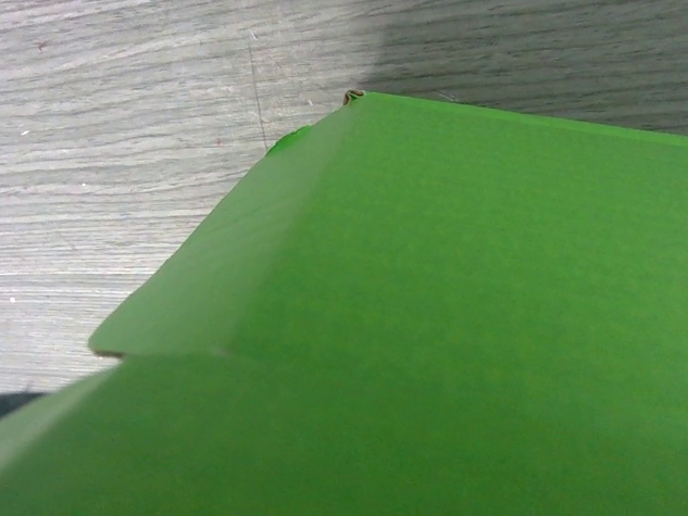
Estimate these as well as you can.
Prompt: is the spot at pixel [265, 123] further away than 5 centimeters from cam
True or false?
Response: True

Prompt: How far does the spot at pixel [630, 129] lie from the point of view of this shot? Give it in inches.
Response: About 4.5 inches

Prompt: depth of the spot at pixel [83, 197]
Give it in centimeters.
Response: About 15.6 centimeters

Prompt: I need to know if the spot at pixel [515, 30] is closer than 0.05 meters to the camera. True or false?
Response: False

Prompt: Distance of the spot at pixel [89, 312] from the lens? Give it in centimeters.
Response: About 19.9 centimeters

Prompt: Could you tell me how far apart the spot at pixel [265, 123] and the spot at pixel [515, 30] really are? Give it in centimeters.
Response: About 6.6 centimeters

